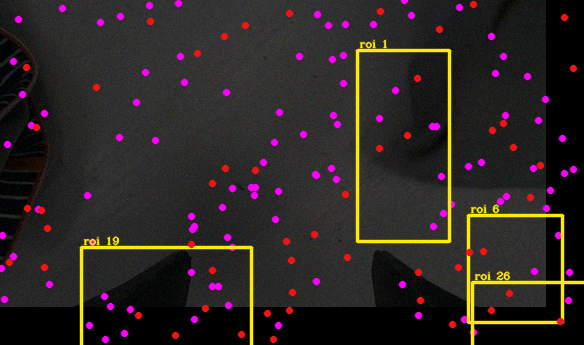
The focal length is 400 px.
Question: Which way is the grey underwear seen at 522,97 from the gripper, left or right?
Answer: right

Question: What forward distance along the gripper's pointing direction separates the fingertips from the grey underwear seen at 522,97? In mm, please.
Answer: 121

